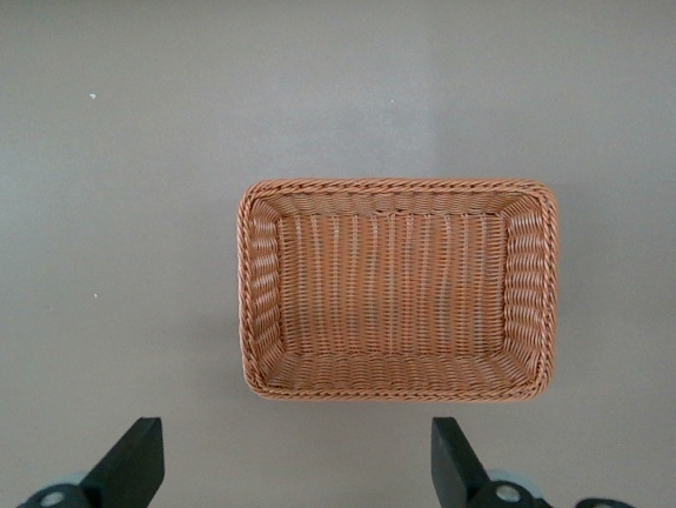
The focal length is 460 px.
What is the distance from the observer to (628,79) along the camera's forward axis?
53.0 cm

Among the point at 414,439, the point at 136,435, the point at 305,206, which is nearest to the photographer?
the point at 136,435

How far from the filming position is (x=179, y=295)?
0.558 metres

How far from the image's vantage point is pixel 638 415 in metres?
0.565

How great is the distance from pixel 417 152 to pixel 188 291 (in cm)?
32.5

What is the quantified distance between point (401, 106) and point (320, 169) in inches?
4.74

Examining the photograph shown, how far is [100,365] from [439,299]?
43.2 cm

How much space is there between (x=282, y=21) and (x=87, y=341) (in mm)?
459

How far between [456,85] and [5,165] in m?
0.555

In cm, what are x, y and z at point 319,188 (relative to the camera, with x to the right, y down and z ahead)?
(-2.0, -6.9, 48.1)

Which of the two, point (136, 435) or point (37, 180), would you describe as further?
point (37, 180)

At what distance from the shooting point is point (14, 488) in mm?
584

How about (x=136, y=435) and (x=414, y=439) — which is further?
(x=414, y=439)

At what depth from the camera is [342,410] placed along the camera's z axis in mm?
566

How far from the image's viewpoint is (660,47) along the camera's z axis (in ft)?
1.727

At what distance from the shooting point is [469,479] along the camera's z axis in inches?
4.51

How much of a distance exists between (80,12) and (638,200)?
0.698 metres

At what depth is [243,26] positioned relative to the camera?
0.529m

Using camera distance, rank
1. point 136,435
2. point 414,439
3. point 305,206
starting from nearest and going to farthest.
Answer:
point 136,435 < point 305,206 < point 414,439

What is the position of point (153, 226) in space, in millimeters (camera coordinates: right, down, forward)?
(-226, -34, 551)

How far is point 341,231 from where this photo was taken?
544 millimetres

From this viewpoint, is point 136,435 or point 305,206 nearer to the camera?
point 136,435

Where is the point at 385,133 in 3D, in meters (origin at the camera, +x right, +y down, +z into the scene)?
(0.055, -0.142, 0.539)
